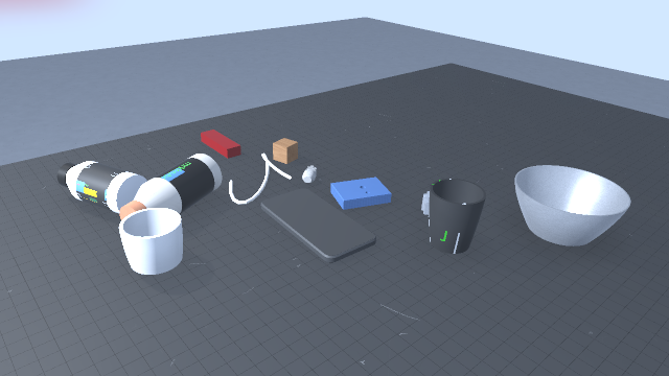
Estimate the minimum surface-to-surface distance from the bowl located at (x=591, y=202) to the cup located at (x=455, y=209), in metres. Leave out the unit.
0.051

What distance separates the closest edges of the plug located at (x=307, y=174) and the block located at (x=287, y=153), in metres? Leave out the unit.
0.042

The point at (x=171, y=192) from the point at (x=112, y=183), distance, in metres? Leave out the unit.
0.069

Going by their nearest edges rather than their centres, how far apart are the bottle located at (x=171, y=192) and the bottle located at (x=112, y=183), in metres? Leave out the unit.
0.009

